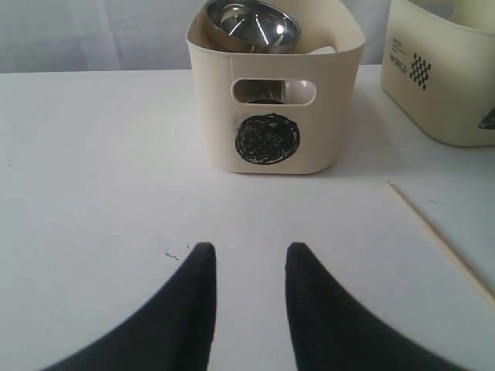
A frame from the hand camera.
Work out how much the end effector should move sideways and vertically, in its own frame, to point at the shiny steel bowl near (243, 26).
Left: 0.6 centimetres; up: 7.0 centimetres.

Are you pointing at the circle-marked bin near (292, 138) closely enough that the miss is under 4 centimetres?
No.

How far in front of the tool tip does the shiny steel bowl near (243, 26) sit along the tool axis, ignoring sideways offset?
About 41.4 centimetres.

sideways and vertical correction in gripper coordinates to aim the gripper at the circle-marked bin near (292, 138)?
Right: 4.6 centimetres; down: 3.7 centimetres.

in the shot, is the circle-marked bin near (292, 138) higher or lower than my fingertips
Higher.

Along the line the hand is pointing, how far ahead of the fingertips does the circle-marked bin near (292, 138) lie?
About 27.5 centimetres.

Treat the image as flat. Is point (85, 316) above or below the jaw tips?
Below.

